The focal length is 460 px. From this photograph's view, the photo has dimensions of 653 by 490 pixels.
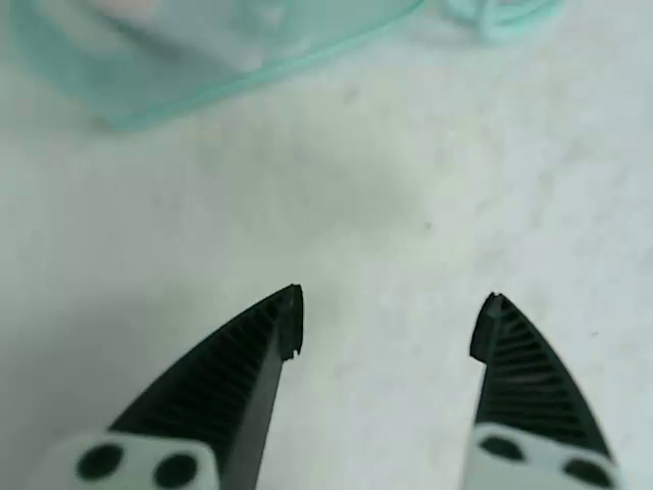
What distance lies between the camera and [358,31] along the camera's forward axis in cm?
18.8

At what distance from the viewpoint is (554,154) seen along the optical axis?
0.189 metres

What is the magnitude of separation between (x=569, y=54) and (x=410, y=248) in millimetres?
106

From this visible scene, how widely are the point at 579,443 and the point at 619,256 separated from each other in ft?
0.450

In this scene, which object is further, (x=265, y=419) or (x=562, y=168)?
(x=562, y=168)

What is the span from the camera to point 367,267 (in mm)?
183

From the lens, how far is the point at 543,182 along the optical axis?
0.615 feet

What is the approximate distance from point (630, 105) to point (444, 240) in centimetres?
9.9

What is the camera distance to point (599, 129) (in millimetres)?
191

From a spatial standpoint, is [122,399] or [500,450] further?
[122,399]

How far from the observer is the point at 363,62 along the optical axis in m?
0.188

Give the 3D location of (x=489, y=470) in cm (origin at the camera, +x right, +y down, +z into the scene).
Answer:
(2.4, 3.5, 7.2)

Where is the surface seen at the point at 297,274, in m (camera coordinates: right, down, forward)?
(-0.015, 0.011, 0.182)

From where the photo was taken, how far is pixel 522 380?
9.4cm

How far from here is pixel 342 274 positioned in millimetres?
183

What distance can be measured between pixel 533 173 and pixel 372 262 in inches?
2.95

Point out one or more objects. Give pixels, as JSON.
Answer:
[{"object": "pouch", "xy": [205, 52]}]

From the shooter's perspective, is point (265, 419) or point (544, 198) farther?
point (544, 198)
